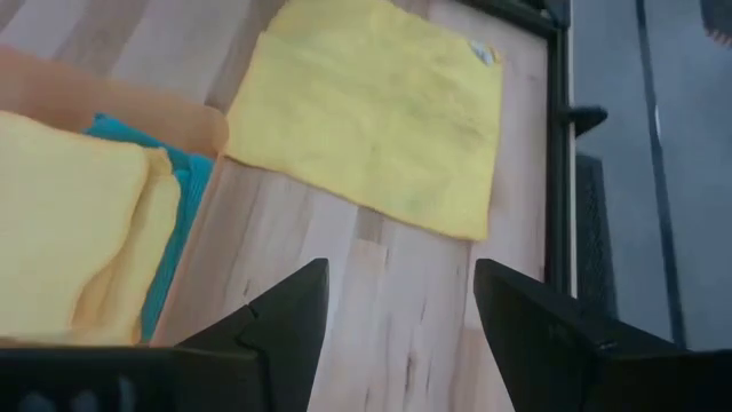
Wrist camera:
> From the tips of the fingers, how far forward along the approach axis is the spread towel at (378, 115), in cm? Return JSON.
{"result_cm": 33.5}
